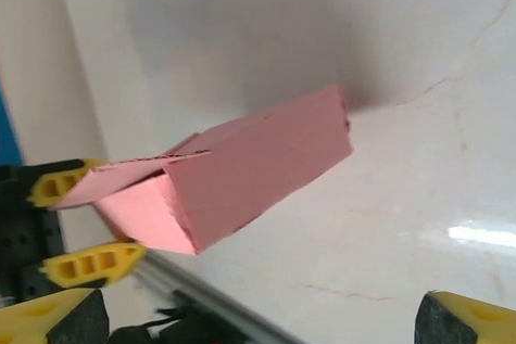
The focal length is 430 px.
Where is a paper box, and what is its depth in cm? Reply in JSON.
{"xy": [236, 175], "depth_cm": 18.9}
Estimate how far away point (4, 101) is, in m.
0.716
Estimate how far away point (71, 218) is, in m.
0.776
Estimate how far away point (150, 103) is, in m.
0.536
